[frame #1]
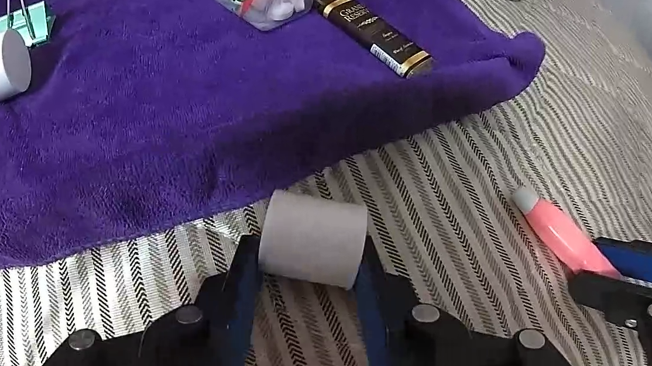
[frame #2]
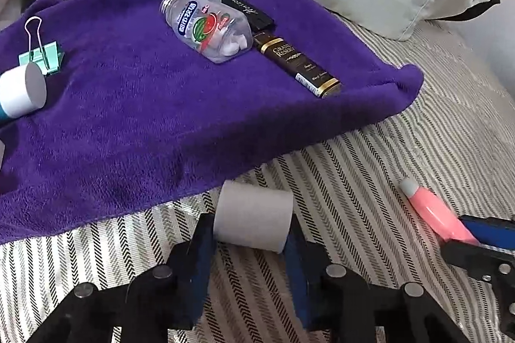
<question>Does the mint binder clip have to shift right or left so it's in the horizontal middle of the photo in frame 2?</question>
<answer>Right.</answer>
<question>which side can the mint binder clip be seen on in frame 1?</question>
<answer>Left.</answer>
